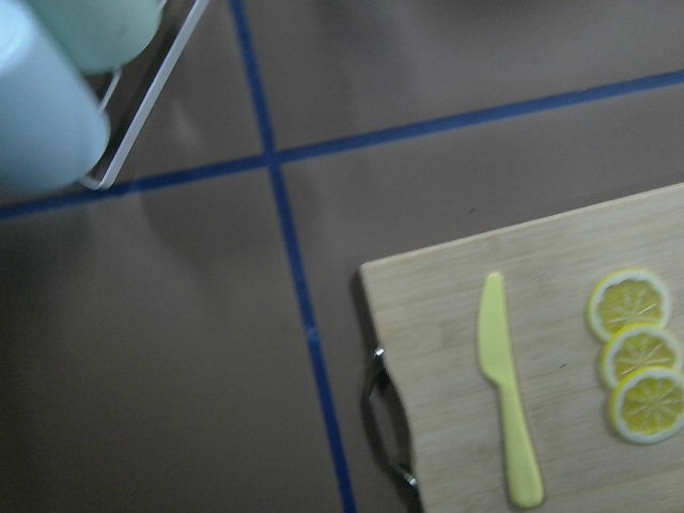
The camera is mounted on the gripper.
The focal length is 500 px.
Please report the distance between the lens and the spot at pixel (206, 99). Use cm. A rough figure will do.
It's about 37 centimetres away.
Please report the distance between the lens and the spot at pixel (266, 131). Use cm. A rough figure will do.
It's about 37 centimetres away.
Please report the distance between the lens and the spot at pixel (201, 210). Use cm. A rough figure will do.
It's about 37 centimetres away.
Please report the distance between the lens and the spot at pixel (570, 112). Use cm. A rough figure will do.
It's about 37 centimetres away.
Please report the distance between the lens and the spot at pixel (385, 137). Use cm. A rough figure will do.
It's about 37 centimetres away.
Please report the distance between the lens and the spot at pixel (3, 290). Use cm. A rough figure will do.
It's about 37 centimetres away.
